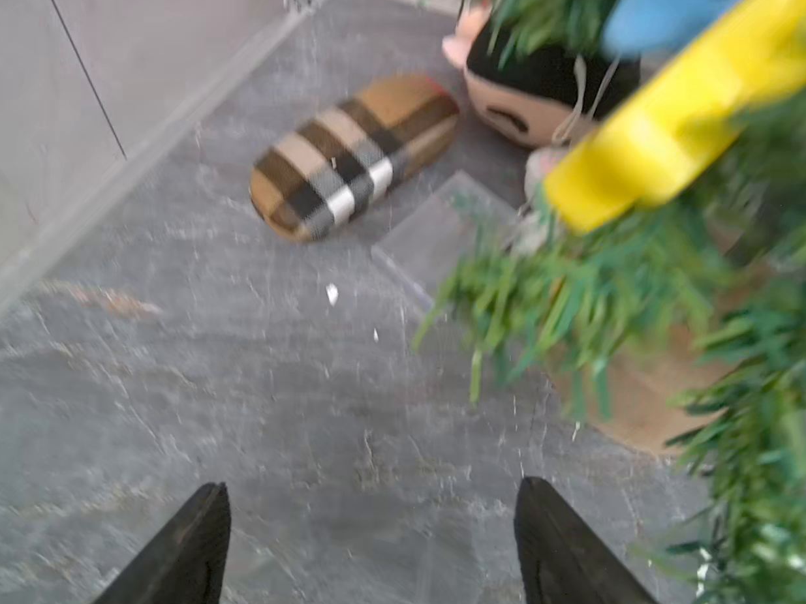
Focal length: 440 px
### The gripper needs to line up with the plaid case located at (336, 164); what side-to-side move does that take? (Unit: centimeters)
Left: 2.1 centimeters.

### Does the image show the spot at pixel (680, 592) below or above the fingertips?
Below.

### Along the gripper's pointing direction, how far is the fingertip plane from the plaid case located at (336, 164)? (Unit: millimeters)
192 millimeters.

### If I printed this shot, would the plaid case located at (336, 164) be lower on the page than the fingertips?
No.

